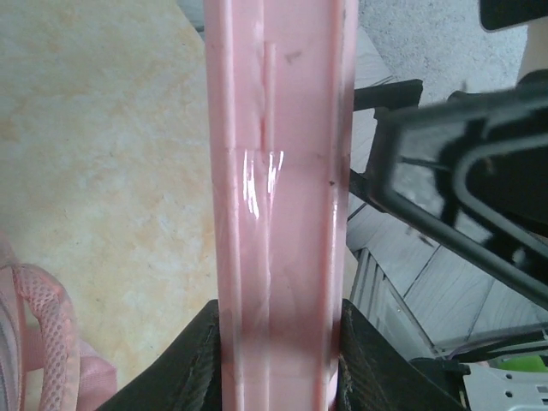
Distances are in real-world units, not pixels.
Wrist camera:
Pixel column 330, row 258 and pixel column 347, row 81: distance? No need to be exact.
Close to 4 cm.
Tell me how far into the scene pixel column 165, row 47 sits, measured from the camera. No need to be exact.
Its depth is about 46 cm.
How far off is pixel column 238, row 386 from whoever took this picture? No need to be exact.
About 8 cm from the camera.
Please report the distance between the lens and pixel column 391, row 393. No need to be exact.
It's about 5 cm away.
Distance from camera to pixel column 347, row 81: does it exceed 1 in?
yes
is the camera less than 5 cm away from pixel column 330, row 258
no
